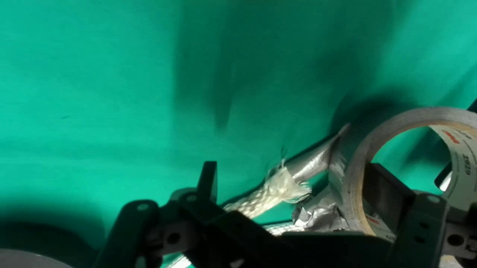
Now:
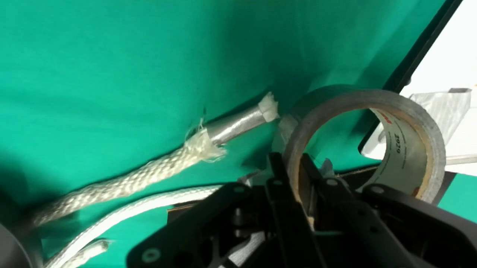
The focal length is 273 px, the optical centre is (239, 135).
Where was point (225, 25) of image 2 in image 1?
[320, 67]
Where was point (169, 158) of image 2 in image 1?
[248, 201]
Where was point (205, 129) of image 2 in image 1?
[284, 168]
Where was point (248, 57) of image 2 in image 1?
[339, 97]
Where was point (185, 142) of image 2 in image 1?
[265, 183]
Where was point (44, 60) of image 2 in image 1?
[136, 114]
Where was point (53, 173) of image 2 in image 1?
hidden
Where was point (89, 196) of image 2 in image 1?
hidden
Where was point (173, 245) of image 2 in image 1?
on the gripper
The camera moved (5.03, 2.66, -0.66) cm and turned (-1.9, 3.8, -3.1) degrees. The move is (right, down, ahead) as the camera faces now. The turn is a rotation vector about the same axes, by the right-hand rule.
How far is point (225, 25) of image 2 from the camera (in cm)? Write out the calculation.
Match in image 1: (320, 67)
Lens distortion: small
With the camera's turn undone = (320, 67) rotated by (1.9, -3.8, 3.1) degrees = (305, 63)
Disparity in x = 305 - 225 = 80 px
Pixels from centre = 305 - 239 = 66 px
Depth = (focal length * move right - pixels from centre * move ahead) / disparity = (273 * 5.03 - 66 * (-0.66)) / 80 = (1373.19 - (-43.56)) / 80 = 1416.75 / 80 = 17.7 cm
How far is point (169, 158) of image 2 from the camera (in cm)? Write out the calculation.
Match in image 1: (248, 201)
Lens distortion: small
With the camera's turn undone = (248, 201) rotated by (1.9, -3.8, 3.1) degrees = (227, 191)
Disparity in x = 227 - 169 = 58 px
Pixels from centre = 227 - 239 = -12 px
Depth = (focal length * move right - pixels from centre * move ahead) / disparity = (273 * 5.03 - (-12) * (-0.66)) / 58 = (1373.19 - 7.92) / 58 = 1365.27 / 58 = 23.5 cm
